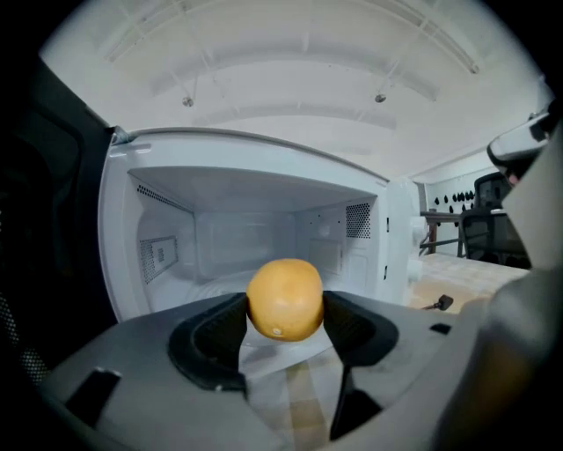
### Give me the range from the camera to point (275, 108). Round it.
Around 259 centimeters.

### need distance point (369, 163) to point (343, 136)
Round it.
Around 203 centimeters.

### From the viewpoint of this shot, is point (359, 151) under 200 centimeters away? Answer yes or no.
No.

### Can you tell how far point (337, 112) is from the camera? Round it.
Around 256 centimeters.

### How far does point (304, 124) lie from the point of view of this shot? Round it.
Around 310 centimeters.

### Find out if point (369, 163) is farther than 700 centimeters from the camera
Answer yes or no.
No.

